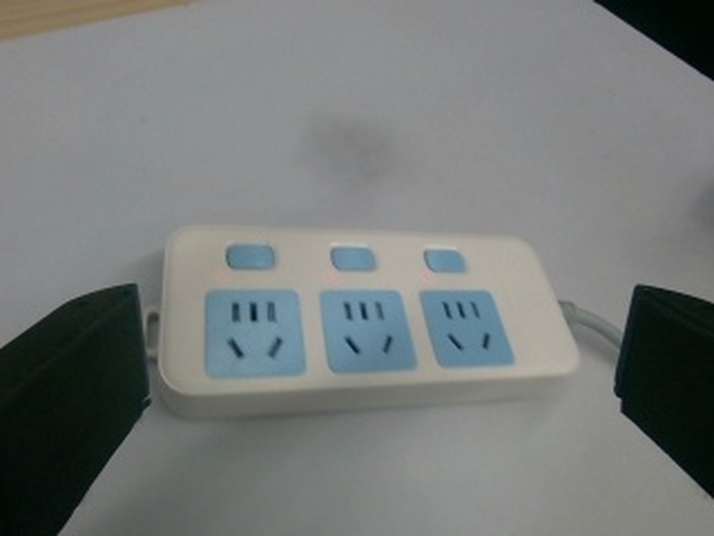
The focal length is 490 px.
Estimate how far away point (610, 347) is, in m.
0.249
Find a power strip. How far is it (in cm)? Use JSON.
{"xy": [317, 320], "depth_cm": 18.2}
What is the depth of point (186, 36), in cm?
30.2
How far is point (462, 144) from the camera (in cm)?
31.1
